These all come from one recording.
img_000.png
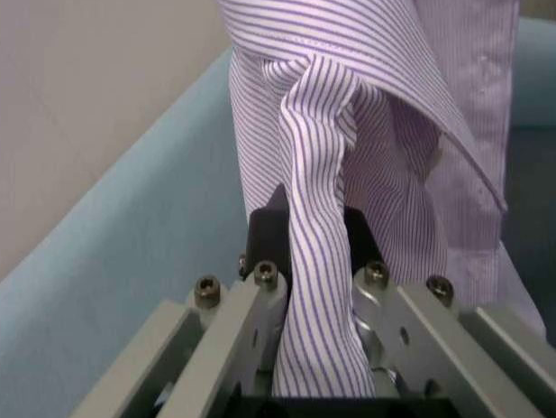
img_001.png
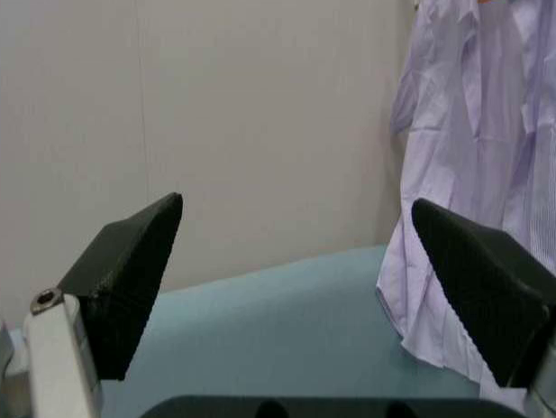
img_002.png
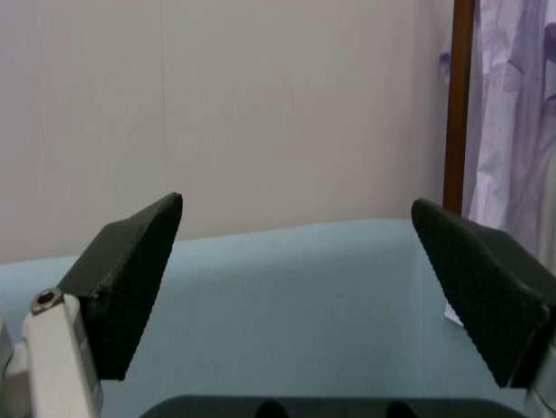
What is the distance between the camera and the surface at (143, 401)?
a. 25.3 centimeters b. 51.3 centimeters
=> b. 51.3 centimeters
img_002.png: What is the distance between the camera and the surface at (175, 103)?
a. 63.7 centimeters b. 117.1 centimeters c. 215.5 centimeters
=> a. 63.7 centimeters
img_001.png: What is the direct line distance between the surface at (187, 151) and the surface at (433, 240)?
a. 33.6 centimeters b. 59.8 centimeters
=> b. 59.8 centimeters
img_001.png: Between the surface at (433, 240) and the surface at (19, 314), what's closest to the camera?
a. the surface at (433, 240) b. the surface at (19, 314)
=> a. the surface at (433, 240)
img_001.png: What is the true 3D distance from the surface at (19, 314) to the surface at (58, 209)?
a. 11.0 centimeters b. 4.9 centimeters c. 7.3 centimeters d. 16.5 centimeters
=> d. 16.5 centimeters
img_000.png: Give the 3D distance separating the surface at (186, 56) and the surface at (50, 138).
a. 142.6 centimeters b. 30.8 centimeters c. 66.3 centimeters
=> b. 30.8 centimeters
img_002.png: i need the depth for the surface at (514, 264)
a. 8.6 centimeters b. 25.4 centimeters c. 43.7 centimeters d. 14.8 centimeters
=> a. 8.6 centimeters
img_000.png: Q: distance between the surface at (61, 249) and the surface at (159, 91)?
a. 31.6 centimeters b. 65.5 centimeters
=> a. 31.6 centimeters
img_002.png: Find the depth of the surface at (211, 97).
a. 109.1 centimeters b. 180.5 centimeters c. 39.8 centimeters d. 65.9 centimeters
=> d. 65.9 centimeters
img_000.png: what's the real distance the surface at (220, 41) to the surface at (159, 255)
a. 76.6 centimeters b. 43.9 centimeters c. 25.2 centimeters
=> b. 43.9 centimeters
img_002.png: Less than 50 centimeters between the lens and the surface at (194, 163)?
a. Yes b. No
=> b. No
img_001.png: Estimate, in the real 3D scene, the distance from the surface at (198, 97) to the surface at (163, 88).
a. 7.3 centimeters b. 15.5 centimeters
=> a. 7.3 centimeters
